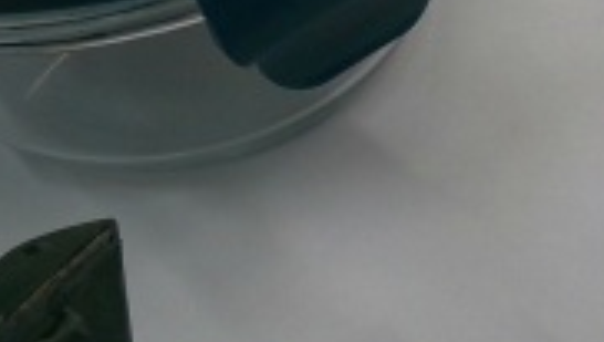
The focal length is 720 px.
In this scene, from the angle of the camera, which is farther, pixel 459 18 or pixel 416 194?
pixel 459 18

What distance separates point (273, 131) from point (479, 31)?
5.9cm

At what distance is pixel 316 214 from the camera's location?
0.516 ft

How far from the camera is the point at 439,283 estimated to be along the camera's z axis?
0.143 m

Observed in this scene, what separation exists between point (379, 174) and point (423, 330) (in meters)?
0.039

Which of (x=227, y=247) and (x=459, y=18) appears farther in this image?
(x=459, y=18)

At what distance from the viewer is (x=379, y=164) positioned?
0.163 metres

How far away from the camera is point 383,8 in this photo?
123mm

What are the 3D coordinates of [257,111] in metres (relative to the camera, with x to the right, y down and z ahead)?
(-0.009, -0.013, 0.165)

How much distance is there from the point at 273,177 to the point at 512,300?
5.9 centimetres

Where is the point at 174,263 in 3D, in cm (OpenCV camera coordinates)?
(-2.6, 2.0, 15.5)

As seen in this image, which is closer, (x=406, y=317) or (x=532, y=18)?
(x=406, y=317)

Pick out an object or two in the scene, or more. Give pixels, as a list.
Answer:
- bowl (111, 91)

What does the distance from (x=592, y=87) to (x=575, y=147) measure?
0.019 m

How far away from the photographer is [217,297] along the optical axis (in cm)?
14.9

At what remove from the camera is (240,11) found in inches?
4.08

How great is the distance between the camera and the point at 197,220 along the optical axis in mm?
160

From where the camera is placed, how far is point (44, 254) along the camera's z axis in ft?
0.258
